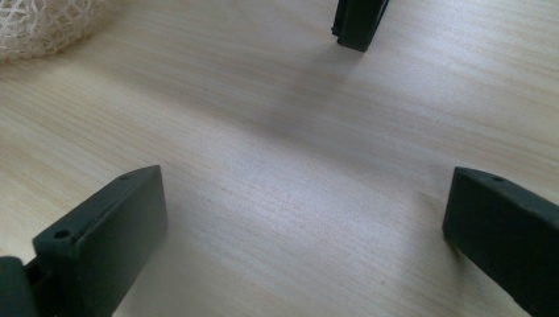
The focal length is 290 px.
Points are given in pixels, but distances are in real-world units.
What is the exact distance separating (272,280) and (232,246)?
0.054 feet

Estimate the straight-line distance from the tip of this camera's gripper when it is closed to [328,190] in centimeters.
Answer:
1.4

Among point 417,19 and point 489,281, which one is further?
point 417,19

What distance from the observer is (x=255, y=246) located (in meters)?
0.093

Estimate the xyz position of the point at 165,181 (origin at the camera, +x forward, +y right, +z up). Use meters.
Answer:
(0.104, -0.041, -0.008)

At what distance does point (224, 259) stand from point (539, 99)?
141mm

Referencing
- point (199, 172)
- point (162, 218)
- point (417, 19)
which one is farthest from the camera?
point (417, 19)

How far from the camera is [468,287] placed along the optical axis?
87 millimetres

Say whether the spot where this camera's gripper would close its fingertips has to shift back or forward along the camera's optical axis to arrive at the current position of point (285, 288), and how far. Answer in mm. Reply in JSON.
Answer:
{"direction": "back", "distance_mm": 25}

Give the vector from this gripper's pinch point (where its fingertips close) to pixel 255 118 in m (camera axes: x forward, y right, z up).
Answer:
(0.003, -0.018, 0.025)

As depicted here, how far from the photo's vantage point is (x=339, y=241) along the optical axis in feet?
0.307

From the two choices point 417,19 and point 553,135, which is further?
point 417,19

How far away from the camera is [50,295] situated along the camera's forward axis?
2.03 inches

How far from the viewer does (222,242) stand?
0.094 metres

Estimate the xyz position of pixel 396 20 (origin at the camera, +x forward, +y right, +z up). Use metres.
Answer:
(0.140, 0.058, 0.068)

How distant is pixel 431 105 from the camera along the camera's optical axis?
0.118 m

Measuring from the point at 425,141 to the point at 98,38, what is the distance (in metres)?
0.154

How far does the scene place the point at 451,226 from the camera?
82 mm

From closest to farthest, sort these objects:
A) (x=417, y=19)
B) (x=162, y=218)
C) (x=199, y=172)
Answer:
(x=162, y=218)
(x=199, y=172)
(x=417, y=19)

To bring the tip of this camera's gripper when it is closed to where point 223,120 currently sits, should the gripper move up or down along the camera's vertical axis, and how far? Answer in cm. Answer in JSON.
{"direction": "up", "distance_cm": 2.4}

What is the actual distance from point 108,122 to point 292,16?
9.8 cm

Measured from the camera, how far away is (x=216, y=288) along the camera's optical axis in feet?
0.287

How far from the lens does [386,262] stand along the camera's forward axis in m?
0.091

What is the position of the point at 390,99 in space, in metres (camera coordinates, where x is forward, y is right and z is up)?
(0.119, 0.047, 0.025)

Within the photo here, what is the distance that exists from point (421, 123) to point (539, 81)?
0.060m

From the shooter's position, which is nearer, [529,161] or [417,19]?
[529,161]

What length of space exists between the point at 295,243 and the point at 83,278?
58mm
